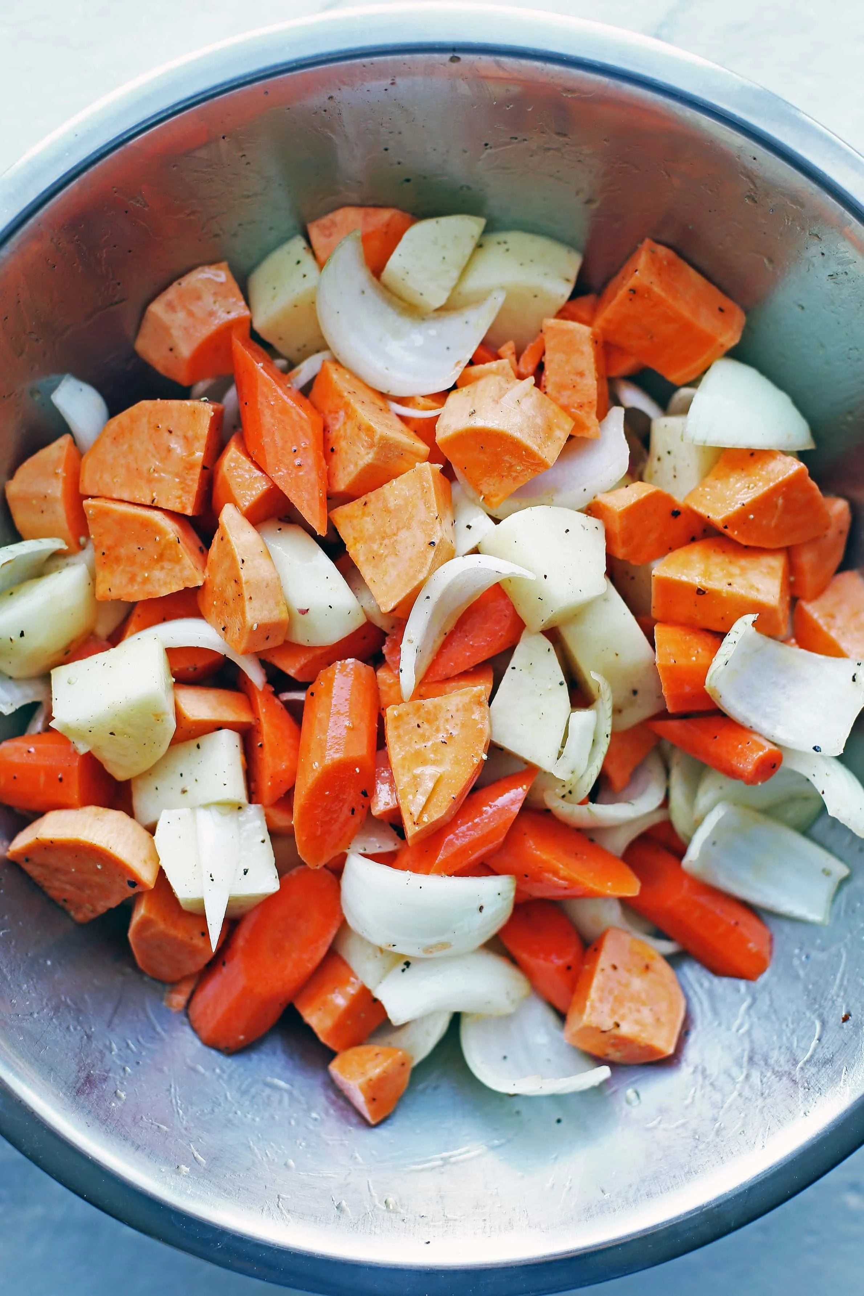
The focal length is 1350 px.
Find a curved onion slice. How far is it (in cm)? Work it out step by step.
Position in the image: (394, 328)
Edges: (317, 290), (467, 363)
Apparent size = sqrt((467 - 317)^2 + (363 - 290)^2) = 167 px
True size ≈ 4.7 cm
Distance = focal length * true size / apparent size = 1350 * 4.7 / 167 = 38.0 cm
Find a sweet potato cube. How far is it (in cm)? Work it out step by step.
Position in the image: (437, 756)
Edges: (410, 844), (461, 688)
Apparent size = sqrt((461 - 410)^2 + (844 - 688)^2) = 164 px
True size ≈ 4.3 cm
Distance = focal length * true size / apparent size = 1350 * 4.3 / 164 = 35.4 cm
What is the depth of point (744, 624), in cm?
36.1
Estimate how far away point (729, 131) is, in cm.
34.5
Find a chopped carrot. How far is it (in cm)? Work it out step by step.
Position in the image: (335, 761)
Edges: (317, 867), (351, 660)
Apparent size = sqrt((351 - 317)^2 + (867 - 660)^2) = 210 px
True size ≈ 5.6 cm
Distance = focal length * true size / apparent size = 1350 * 5.6 / 210 = 36.0 cm
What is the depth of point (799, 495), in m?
0.366
